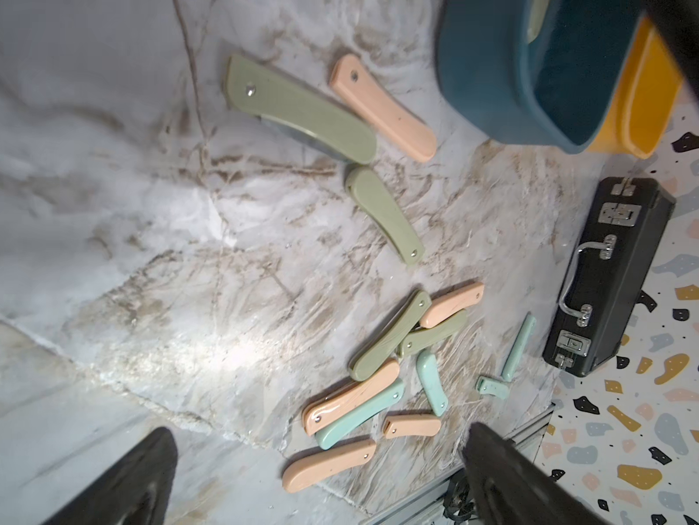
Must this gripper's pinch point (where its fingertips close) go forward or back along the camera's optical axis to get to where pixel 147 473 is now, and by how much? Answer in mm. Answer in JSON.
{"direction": "back", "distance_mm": 20}

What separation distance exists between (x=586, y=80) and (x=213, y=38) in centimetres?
29.6

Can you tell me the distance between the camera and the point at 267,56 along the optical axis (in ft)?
0.497

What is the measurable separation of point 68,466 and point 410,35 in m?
0.310

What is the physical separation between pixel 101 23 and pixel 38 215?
0.076 metres

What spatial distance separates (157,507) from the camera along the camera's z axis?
0.077m

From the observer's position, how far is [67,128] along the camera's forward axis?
10.9 centimetres

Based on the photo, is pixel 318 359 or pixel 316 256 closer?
pixel 316 256

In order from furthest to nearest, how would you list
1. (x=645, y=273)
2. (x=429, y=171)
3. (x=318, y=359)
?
(x=645, y=273) → (x=429, y=171) → (x=318, y=359)

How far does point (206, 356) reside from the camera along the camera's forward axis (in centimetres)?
16.5

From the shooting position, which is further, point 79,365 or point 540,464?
point 540,464

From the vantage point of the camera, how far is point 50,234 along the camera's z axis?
111 millimetres

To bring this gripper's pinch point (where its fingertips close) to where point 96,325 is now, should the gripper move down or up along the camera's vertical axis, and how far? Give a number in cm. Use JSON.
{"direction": "up", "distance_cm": 2.5}

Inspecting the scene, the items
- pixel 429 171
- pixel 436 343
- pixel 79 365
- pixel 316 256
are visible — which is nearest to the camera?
pixel 79 365

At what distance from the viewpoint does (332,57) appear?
175 millimetres

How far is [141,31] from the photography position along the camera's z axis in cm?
11.7

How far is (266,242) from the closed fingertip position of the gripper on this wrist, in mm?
111

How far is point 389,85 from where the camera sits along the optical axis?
0.206 metres

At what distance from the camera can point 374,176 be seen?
201 mm

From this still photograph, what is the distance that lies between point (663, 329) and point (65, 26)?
847 mm

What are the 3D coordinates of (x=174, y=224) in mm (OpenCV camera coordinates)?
(-89, -18, 140)

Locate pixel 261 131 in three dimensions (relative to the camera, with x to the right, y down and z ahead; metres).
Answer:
(-0.048, -0.066, 0.158)

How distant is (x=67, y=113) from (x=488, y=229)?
1.116 feet

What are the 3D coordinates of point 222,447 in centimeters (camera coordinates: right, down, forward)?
(-8.6, 11.6, 18.6)

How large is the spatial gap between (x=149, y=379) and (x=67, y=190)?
3.74 inches

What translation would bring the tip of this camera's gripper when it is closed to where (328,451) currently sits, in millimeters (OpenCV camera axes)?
(-9, 100, 158)
